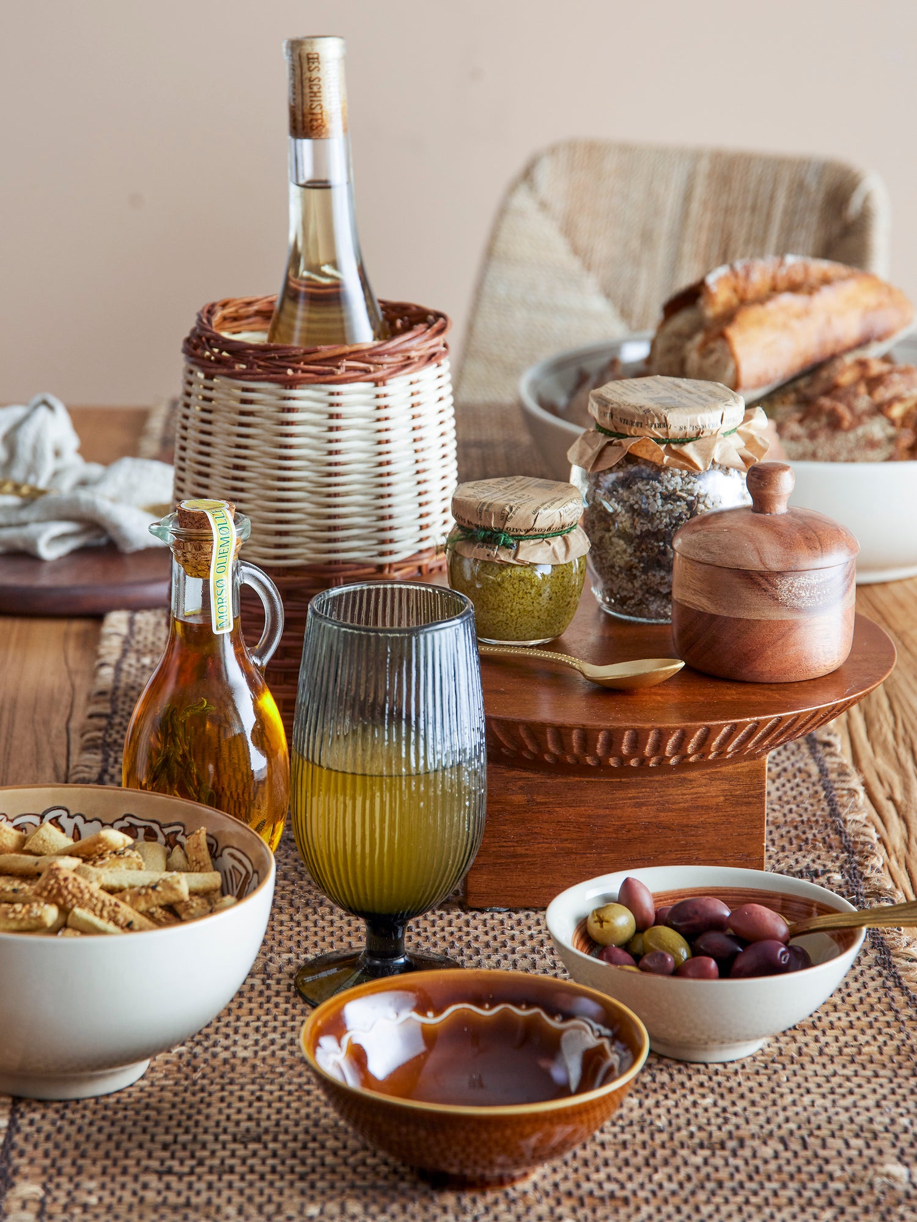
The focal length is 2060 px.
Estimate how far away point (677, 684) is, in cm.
97.2
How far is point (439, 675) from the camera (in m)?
0.859
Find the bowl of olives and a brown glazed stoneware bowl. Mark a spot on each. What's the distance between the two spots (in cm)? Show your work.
Bowl of olives: pixel (704, 953), depth ≈ 85.9 cm
Brown glazed stoneware bowl: pixel (473, 1067), depth ≈ 80.1 cm
Offset across the image ≈ 10.3 cm
Depth offset = 85.9 - 80.1 = 5.8 cm
Total distance = sqrt(offset across the image^2 + depth offset^2) = sqrt(10.3^2 + 5.8^2) = 11.8 cm
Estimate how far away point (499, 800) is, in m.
0.984
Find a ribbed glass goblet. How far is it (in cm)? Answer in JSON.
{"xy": [386, 765], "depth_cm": 86.2}
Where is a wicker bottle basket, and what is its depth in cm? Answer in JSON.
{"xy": [318, 454], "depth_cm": 103.8}
